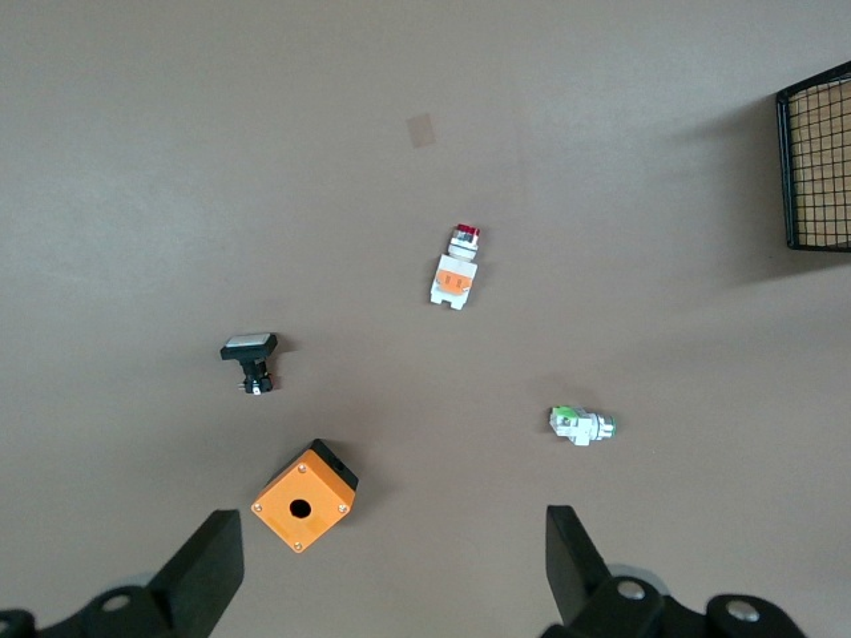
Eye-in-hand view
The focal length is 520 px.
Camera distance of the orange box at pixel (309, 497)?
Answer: 51.4 centimeters
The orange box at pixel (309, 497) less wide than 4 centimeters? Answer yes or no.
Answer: no
